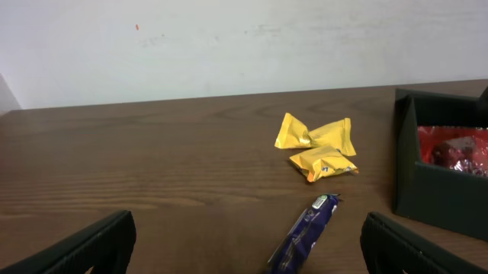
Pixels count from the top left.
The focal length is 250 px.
The straight-line distance between the gripper tips and the shiny blue plastic snack packet at [290, 255] is 0.146 m.
The fingertips would draw level with the dark box at [441, 195] after a forward move of 0.123 m.
The side-to-side move that centers the gripper on the dark box at [441, 195] is 0.195 m right.
